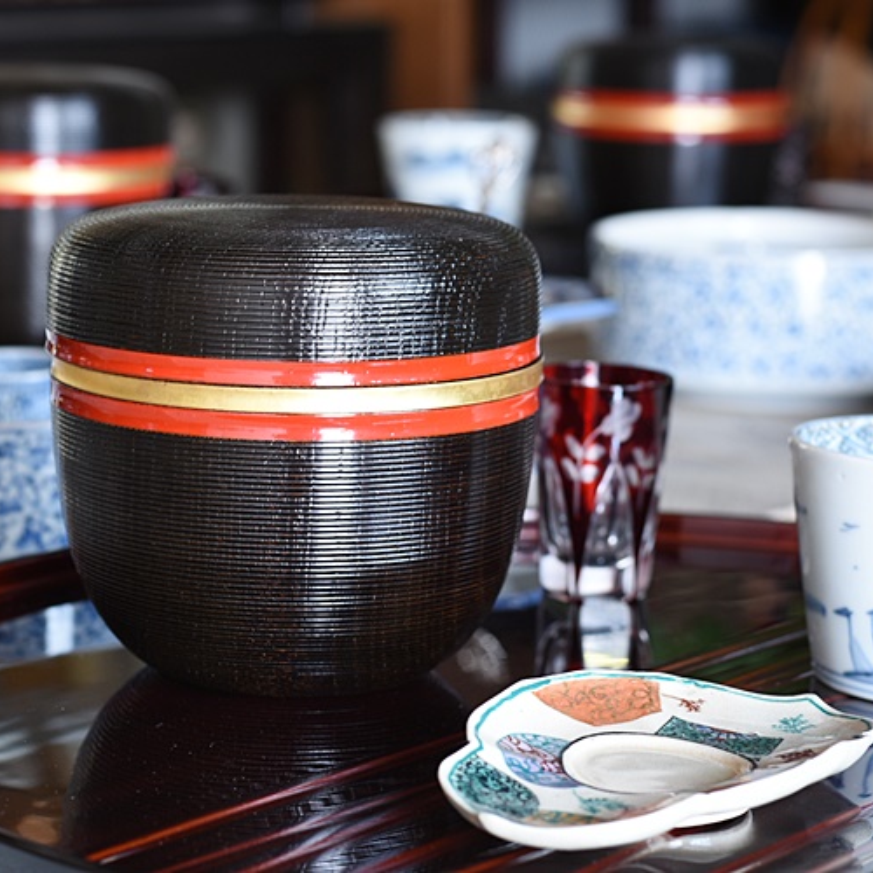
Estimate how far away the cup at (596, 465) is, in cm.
79.2
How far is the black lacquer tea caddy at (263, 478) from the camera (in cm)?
70.6
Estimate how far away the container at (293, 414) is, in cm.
70.6
